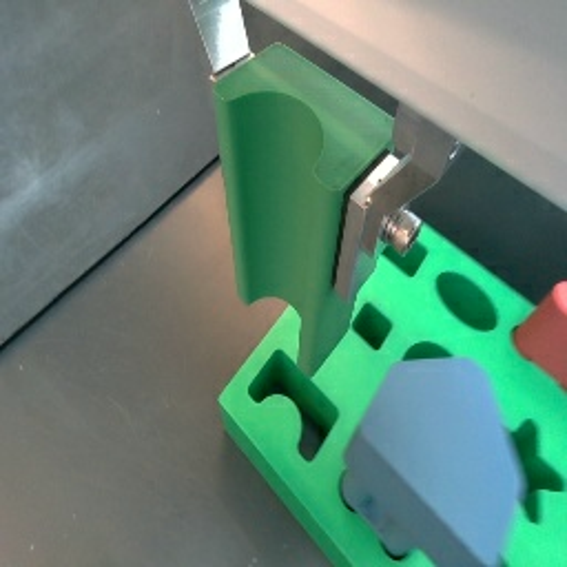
[request] From where this photo was taken, how far away is the spot at pixel [293, 295]?
A) 12.3 cm
B) 8.3 cm
C) 18.3 cm
[reply] C
[request] Camera distance of the spot at pixel [105, 477]?
A) 16.2 cm
B) 9.5 cm
C) 47.4 cm
D) 27.8 cm
[reply] D
[request] What's nearer the camera in this picture, the spot at pixel [355, 441] or the spot at pixel [357, 302]?
A) the spot at pixel [357, 302]
B) the spot at pixel [355, 441]
[reply] B
